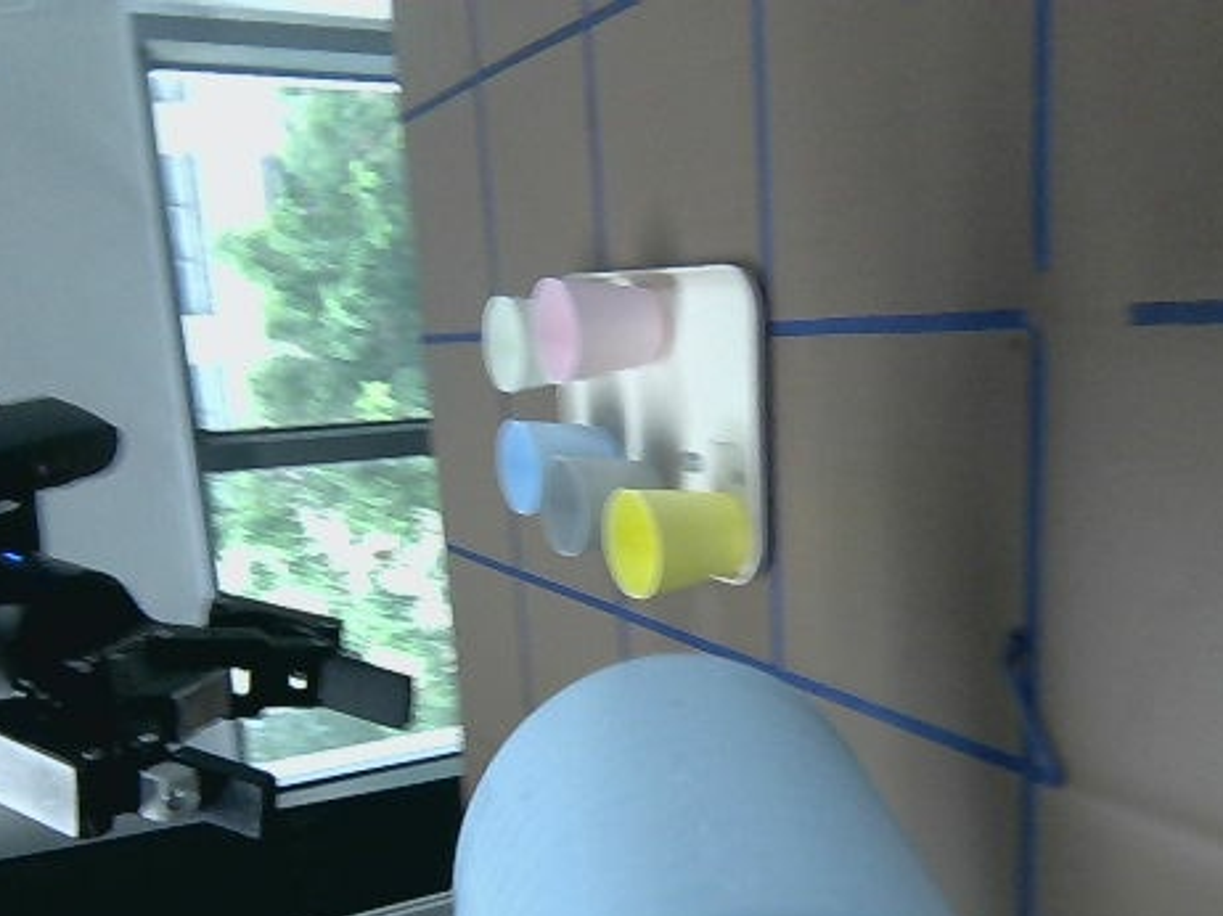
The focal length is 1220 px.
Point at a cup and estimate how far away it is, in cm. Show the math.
Position in the image: (673, 541)
Opposite edges: (604, 544), (753, 544)
Span in the image = 753 − 604 = 149 px
Actual span ≈ 10.8 cm
Depth = focal length × actual span ÷ span in the image = 1220 × 10.8 ÷ 149 = 88.4 cm
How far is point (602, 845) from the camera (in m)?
0.138
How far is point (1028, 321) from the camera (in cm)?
61.8
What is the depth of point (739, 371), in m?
0.852
